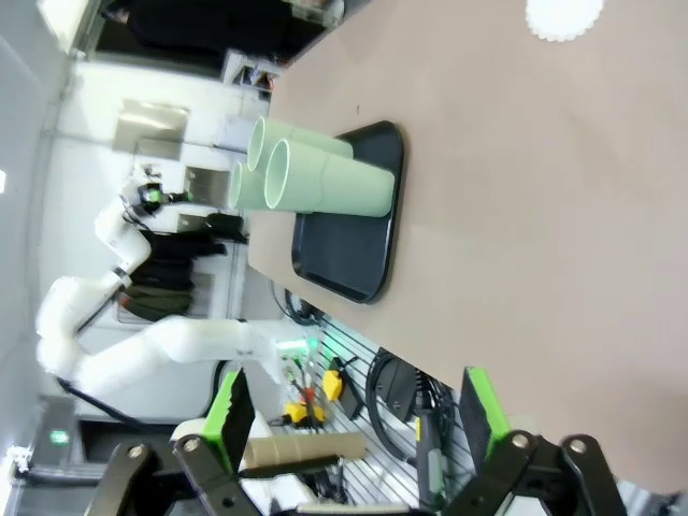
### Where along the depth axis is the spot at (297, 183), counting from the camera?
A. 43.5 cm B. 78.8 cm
A. 43.5 cm

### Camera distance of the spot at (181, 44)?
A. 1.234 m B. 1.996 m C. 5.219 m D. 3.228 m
B. 1.996 m

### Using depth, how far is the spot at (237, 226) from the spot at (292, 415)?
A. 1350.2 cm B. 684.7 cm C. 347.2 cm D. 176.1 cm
C. 347.2 cm

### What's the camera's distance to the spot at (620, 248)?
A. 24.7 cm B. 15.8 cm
A. 24.7 cm

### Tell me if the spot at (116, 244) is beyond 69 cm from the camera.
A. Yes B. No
A. Yes

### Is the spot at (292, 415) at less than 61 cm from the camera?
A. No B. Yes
A. No

